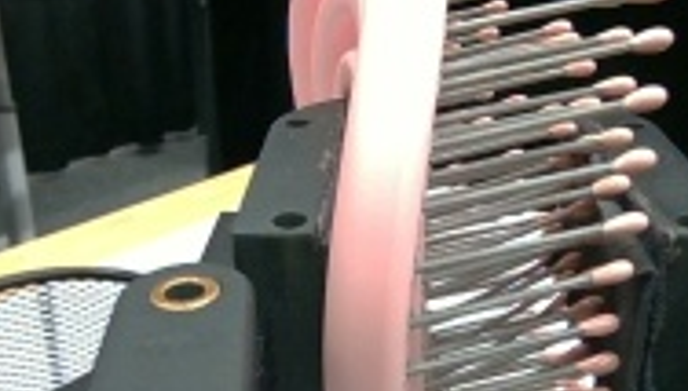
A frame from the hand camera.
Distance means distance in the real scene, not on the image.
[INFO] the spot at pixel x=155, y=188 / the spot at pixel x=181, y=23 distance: 544 millimetres
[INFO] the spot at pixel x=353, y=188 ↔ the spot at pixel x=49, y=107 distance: 2296 millimetres
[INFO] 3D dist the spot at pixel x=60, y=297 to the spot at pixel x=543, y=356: 219 millimetres
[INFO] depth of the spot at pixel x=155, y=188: 2218 millimetres
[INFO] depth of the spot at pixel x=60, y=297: 272 millimetres
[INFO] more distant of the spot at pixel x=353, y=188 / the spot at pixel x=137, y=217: The spot at pixel x=137, y=217
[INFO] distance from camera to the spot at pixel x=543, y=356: 88 millimetres
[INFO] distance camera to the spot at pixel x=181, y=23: 2434 millimetres
